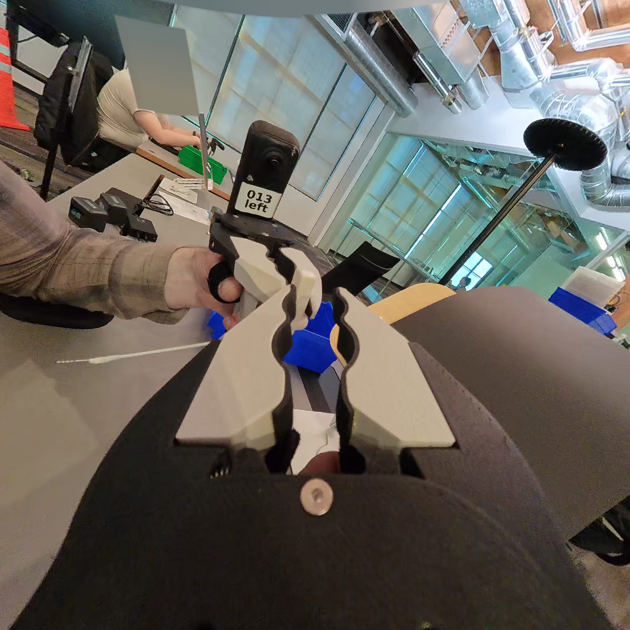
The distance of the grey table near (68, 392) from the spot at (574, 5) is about 12.1 feet.
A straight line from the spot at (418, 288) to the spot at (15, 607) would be 1.8 feet long.
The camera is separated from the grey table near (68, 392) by 1.0 feet.
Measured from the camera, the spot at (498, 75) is 10.4 feet away.
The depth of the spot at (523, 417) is 1.0 feet.
